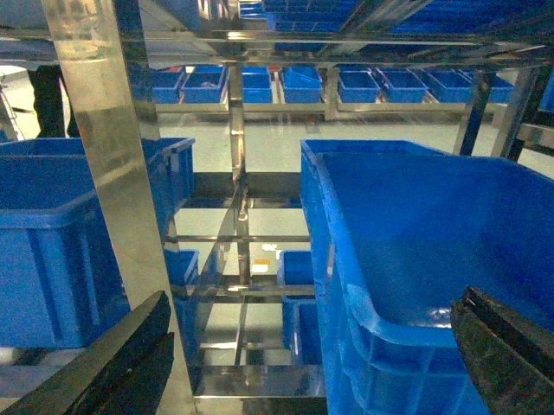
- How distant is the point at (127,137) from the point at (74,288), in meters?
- Estimated: 0.245 m.
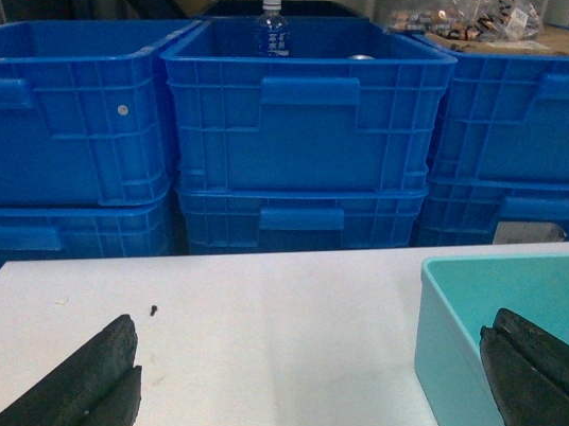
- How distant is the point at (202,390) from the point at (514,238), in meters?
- Estimated: 0.490 m.
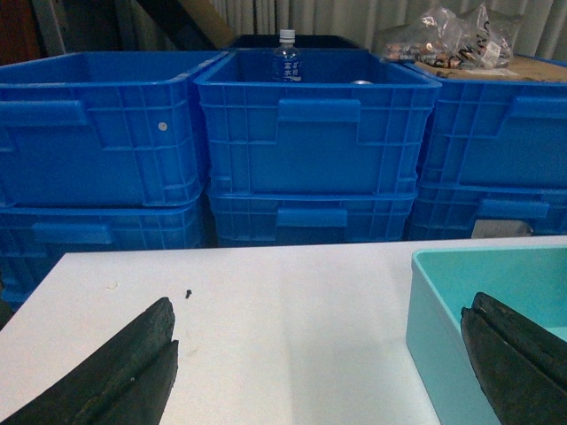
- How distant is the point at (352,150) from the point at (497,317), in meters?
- Estimated: 0.426 m.
